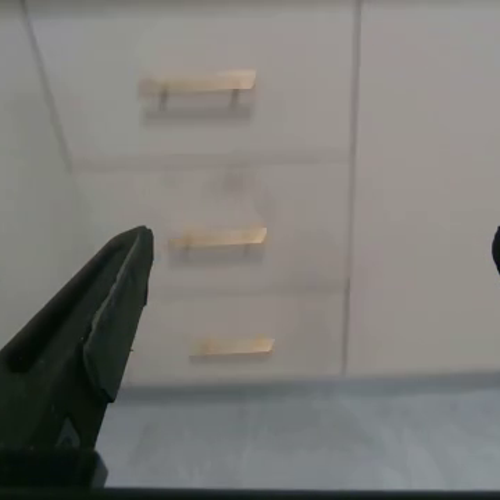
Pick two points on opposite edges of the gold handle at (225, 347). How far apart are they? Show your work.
Actual span ≈ 15.0 cm
Edge pixels: (193, 348), (272, 346)
Span in pixels = √((272 − 193)² + (348 − 346)²) = 79 px
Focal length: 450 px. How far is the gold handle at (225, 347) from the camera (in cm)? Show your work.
Distance from the camera = focal length × actual span / span in pixels = 450 × 15.0 / 79 = 85.4 cm
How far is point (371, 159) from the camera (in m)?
0.654
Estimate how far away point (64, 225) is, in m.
0.704
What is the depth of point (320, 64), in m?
0.582
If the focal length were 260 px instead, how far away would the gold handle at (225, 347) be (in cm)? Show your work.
Distance from the camera = focal length × actual span / span in pixels = 260 × 15.0 / 79 = 49.4 cm
